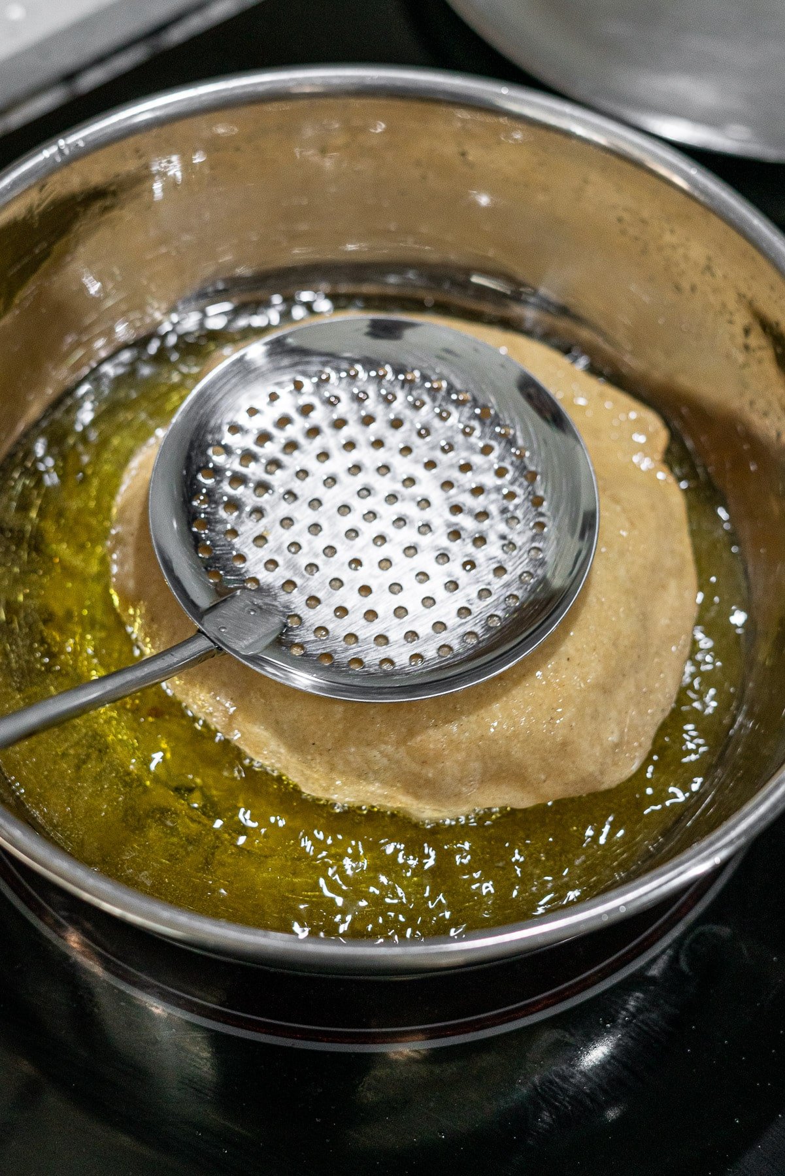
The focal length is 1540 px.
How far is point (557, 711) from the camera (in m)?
0.410
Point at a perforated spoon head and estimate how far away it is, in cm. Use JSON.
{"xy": [376, 506], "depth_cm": 41.6}
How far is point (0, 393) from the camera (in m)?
0.445
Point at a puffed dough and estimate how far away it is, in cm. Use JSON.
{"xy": [505, 714], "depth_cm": 40.8}
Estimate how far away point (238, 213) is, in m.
0.478
